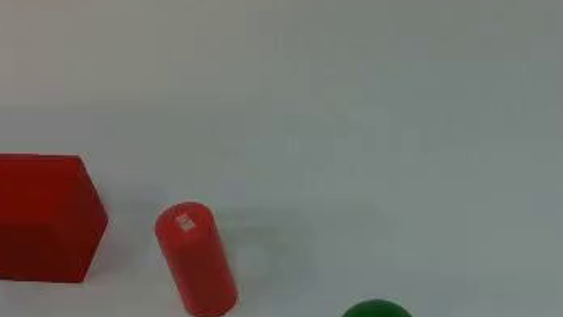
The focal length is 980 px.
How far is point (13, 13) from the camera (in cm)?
71.5
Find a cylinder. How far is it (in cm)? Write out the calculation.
Position in the image: (196, 261)
Opposite edges: (168, 271), (225, 250)
Size in pixels = √((225 - 168)² + (271 - 250)²) = 61 px
True size ≈ 3.0 cm
Depth = focal length × true size / size in pixels = 980 × 3.0 / 61 = 48.2 cm
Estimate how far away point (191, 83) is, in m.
0.65
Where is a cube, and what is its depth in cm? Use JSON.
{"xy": [36, 217], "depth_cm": 50.1}
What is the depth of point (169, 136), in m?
0.61
